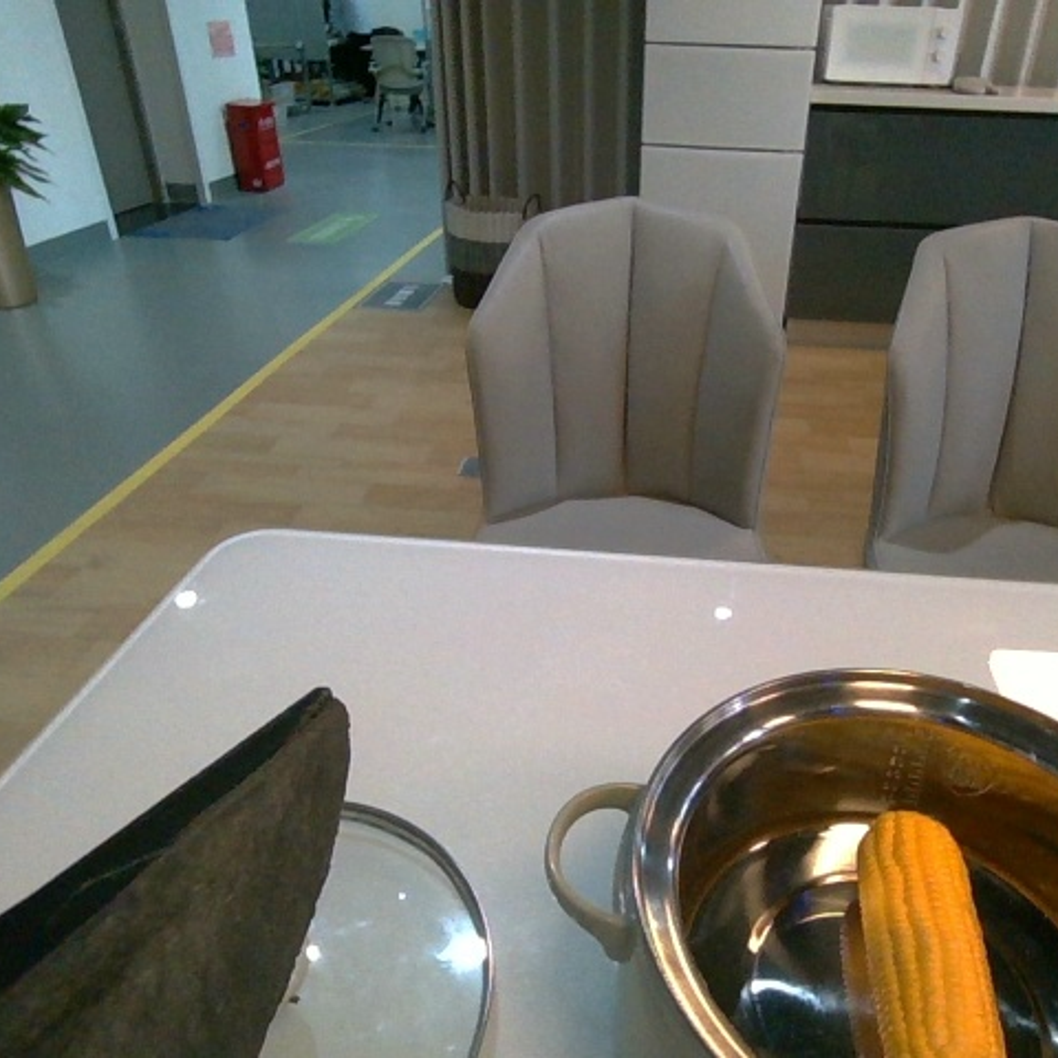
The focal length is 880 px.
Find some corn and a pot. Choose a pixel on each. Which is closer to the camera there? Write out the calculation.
Corn: pixel (929, 929), depth ≈ 32.9 cm
Pot: pixel (664, 805), depth ≈ 37.6 cm
Comparison: 32.9 < 37.6
Answer: corn
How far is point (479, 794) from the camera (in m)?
0.56
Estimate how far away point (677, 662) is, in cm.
67.7
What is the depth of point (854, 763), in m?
0.44
